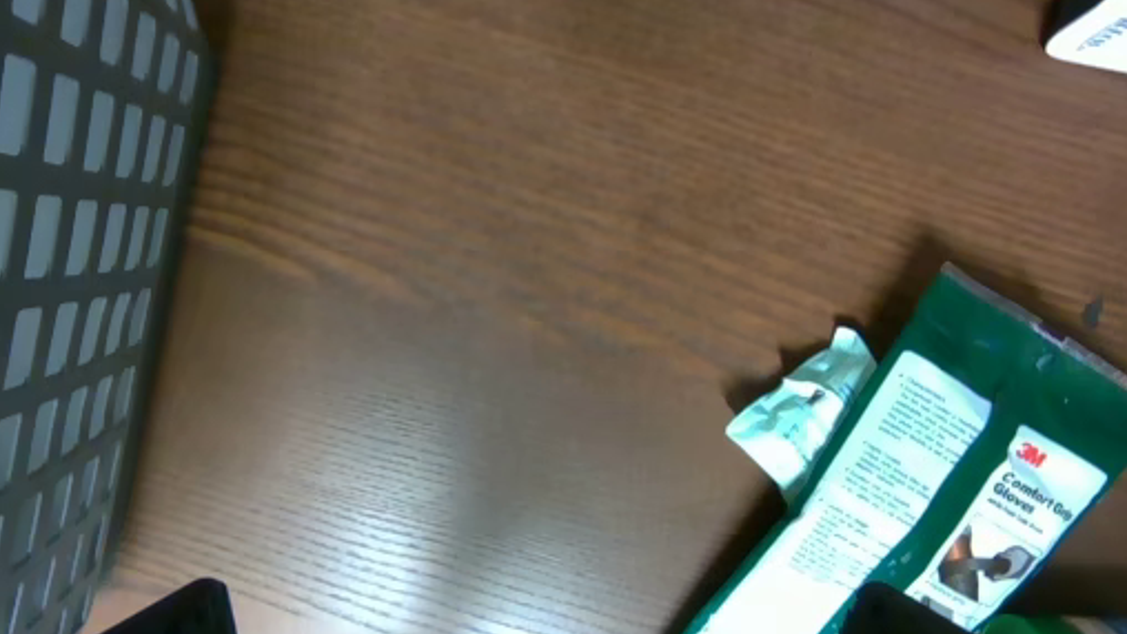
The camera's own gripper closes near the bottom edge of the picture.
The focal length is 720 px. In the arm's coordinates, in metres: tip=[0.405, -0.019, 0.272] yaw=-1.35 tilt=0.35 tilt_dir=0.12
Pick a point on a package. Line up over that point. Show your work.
Package: at (782, 428)
Spot straight below the gripper: (508, 371)
Offset right in the picture ~ 0.135 m
Offset up in the picture ~ -0.025 m
Picture right, in the arm's axes = (cos(yaw), sin(yaw)) = (cos(-1.35), sin(-1.35)) = (0.219, -0.976)
Picture up, in the arm's axes = (-sin(yaw), cos(yaw)) = (0.976, 0.219)
Move = offset right * picture right + offset up * picture up = 0.135 * (0.219, -0.976) + (-0.025) * (0.976, 0.219) = (0.005, -0.137) m
Goal = tip + move = (0.405, -0.019) + (0.005, -0.137) = (0.410, -0.156) m
Distance to move = sqrt(0.005**2 + (-0.137)**2) = 0.137 m
Lined up before the move (within 0.02 m)? 0.137 >= 0.02, so no
